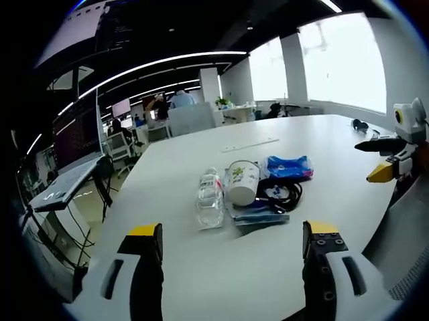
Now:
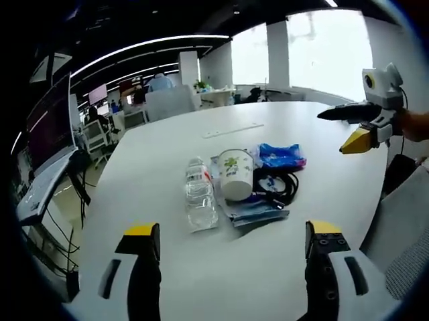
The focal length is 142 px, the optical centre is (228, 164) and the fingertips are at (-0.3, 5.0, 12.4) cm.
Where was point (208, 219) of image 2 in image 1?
[214, 219]
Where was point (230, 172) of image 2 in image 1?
[236, 180]
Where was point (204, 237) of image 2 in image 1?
[210, 235]
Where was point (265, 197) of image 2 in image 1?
[268, 203]
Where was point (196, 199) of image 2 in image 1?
[206, 202]
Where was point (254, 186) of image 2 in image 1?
[258, 193]
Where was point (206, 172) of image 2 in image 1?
[217, 181]
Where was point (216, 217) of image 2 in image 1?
[222, 217]
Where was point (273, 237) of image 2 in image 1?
[272, 238]
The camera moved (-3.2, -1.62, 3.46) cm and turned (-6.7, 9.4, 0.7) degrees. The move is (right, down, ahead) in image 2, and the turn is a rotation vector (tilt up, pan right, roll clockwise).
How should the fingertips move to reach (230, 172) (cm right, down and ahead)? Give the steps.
In image 1: (236, 180)
Lens distortion: small
Without the rotation = (236, 180) rotated by (6.7, -9.4, -0.7) degrees = (213, 163)
Parallax in x = 213 - 230 = -17 px
Pixels from centre = 213 - 228 = -15 px
Depth = (focal length * move right - pixels from centre * move ahead) / parallax = (142 * (-3.2) - (-15) * 3.46) / (-17) = (-454.4 - (-51.9)) / (-17) = -402.5 / (-17) = 23.7 cm
Right of the camera ~ 0.5 cm
Down from the camera ~ 1.4 cm
From the fingertips = (right, down, depth) - fingertips = (0.5, 1.4, 23.7) - (-0.3, 5.0, 12.4) = (0.8, -3.6, 11.3) cm
If I closed now, would that point be between the fingertips? no
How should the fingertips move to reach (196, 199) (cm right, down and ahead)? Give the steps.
In image 1: (206, 202)
Lens distortion: too large to triangulate
Estimated depth ~ 21.4 cm
Right of the camera ~ -4.9 cm
Down from the camera ~ 5.5 cm
From the fingertips = (right, down, depth) - fingertips = (-4.9, 5.5, 21.4) - (-0.3, 5.0, 12.4) = (-4.6, 0.5, 9.0) cm
If I closed now, would that point be between the fingertips? no
